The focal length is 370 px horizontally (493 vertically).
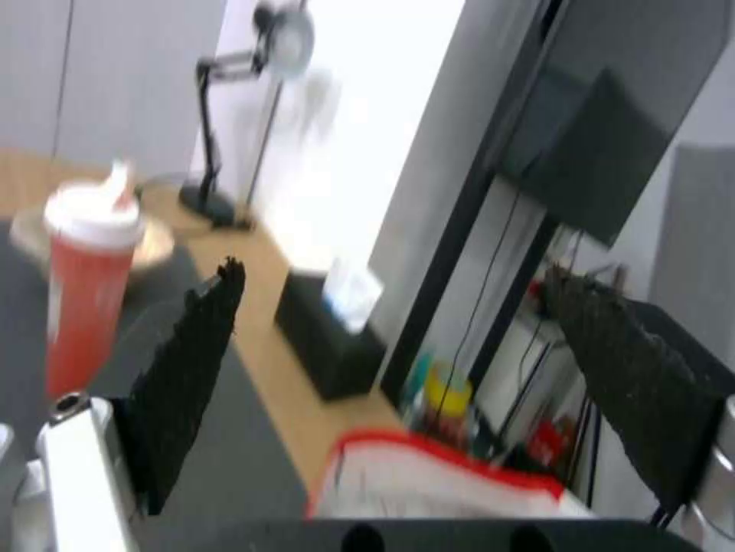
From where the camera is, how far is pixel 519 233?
1128 mm

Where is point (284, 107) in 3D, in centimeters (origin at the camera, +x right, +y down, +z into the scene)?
(-24.9, -37.1, 109.6)

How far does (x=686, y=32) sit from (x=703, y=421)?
3.810ft

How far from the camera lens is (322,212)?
0.945 metres

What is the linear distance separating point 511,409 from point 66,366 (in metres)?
1.641

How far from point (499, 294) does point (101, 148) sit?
137.3cm

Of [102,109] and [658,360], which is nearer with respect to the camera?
[658,360]

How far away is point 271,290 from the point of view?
872 mm

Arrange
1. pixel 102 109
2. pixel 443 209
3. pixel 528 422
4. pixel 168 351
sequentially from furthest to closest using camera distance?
pixel 528 422
pixel 102 109
pixel 443 209
pixel 168 351

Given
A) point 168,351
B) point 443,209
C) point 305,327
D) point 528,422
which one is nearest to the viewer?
point 168,351

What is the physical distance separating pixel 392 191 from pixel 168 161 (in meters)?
1.002

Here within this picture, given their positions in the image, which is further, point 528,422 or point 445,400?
point 528,422

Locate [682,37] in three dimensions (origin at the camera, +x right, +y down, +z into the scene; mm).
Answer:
(754, -427, 882)

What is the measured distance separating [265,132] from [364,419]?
2.478ft

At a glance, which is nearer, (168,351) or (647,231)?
(168,351)

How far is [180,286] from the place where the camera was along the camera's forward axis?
2.361 feet

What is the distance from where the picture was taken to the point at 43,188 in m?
0.750

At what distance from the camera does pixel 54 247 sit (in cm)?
37.6

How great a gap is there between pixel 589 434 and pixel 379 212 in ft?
6.669

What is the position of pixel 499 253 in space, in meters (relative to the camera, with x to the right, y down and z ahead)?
(0.391, -0.049, 1.106)

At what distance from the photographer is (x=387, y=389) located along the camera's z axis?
2.999 feet

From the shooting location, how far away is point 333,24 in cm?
95.7

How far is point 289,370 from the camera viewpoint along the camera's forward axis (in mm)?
692
